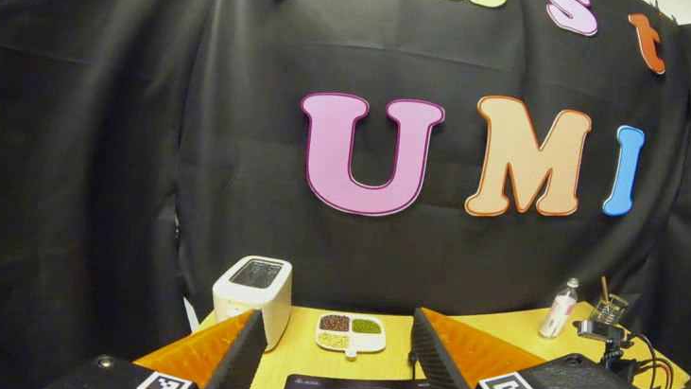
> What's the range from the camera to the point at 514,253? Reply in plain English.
Measured from the camera, the point at 514,253 is 66.7 cm away.
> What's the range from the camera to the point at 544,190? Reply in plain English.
Measured from the camera, the point at 544,190 is 62.5 cm away.
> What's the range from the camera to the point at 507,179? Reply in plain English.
Measured from the camera, the point at 507,179 is 63.0 cm away.
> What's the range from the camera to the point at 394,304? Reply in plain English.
Measured from the camera, the point at 394,304 is 73.4 cm away.
